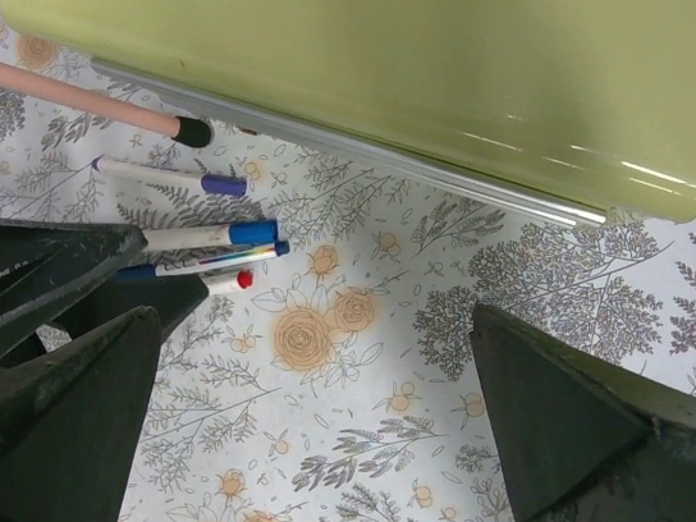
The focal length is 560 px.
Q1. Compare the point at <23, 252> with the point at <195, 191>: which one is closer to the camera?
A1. The point at <23, 252> is in front.

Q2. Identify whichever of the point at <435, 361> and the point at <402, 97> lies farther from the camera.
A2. The point at <435, 361> is farther.

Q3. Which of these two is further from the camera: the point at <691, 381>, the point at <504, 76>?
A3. The farther one is the point at <691, 381>.

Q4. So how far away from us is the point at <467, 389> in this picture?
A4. About 0.359 m.

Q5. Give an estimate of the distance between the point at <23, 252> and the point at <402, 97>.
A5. 0.170 m

